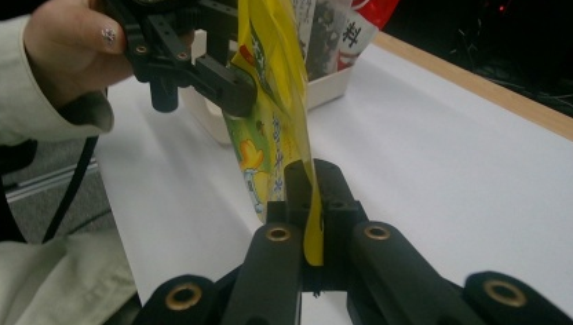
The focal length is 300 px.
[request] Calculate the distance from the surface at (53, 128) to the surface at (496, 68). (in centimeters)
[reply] Approximately 219.1 cm.
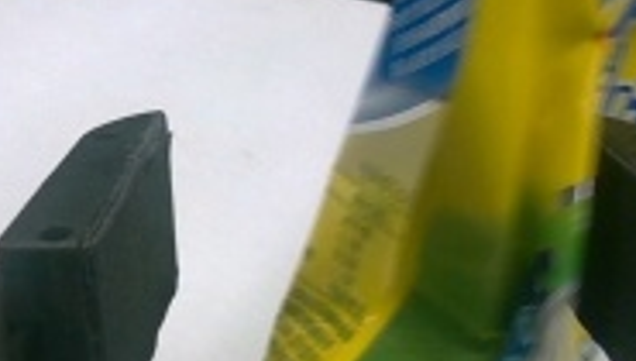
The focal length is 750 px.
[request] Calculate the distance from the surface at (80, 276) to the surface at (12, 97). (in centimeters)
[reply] Approximately 34.5 cm.
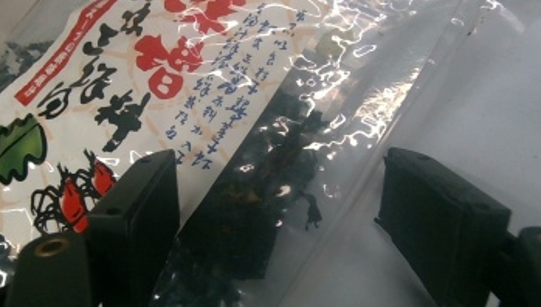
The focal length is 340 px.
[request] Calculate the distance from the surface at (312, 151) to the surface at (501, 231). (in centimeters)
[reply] Approximately 4.9 cm.
